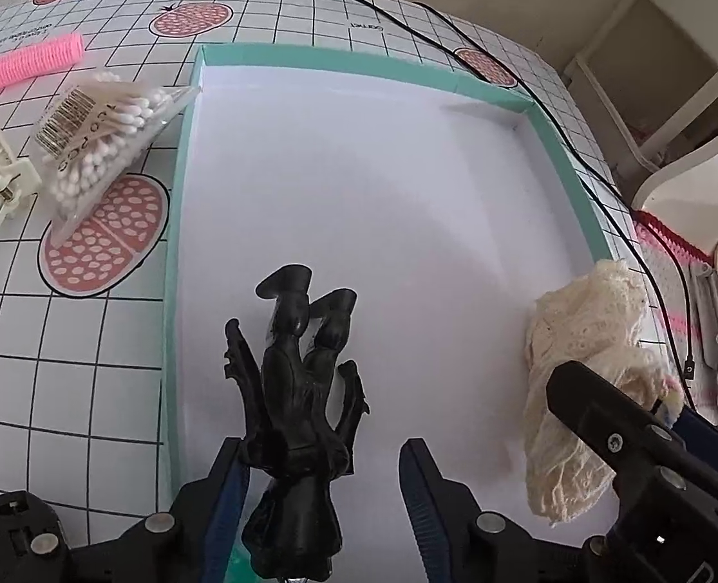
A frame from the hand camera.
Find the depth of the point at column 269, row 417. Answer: 0.107 metres
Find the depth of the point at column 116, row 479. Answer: 0.116 metres
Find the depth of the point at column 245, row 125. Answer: 0.198 metres
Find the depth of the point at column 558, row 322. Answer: 0.153 metres
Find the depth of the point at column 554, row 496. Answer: 0.116 metres
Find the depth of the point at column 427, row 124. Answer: 0.239 metres
